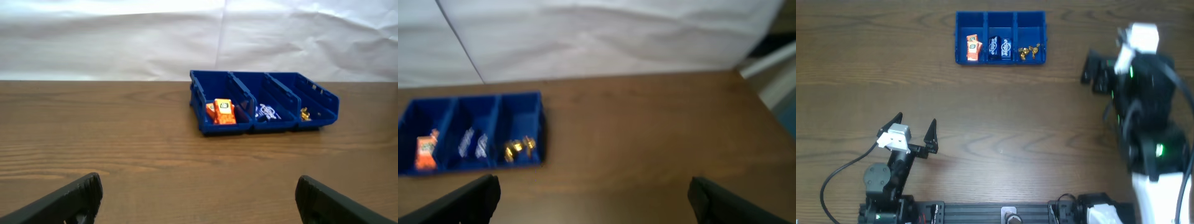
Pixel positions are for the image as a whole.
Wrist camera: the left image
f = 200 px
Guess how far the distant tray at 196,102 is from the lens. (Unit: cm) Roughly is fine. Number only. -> 44
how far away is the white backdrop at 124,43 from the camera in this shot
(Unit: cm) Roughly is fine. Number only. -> 54
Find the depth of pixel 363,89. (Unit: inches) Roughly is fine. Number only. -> 28
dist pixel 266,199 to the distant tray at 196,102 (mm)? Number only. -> 235
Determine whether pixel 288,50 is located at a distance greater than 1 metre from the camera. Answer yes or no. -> no
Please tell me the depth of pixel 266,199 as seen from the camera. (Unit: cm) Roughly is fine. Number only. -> 29
